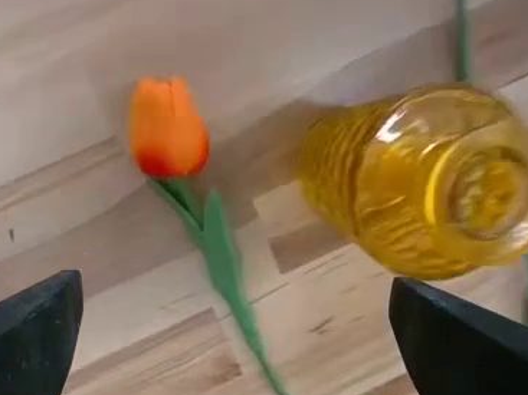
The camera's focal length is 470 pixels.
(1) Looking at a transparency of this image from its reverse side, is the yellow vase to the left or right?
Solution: left
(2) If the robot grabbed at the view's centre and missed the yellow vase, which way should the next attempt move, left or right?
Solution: right
